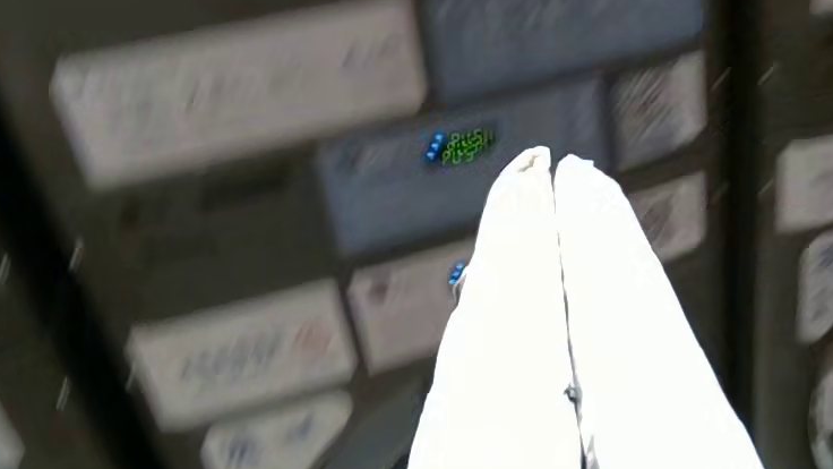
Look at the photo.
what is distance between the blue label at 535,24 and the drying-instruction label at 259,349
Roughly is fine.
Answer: about 0.40 m
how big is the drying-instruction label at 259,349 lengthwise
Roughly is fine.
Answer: about 0.20 m
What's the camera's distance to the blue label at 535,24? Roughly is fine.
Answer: about 0.67 m
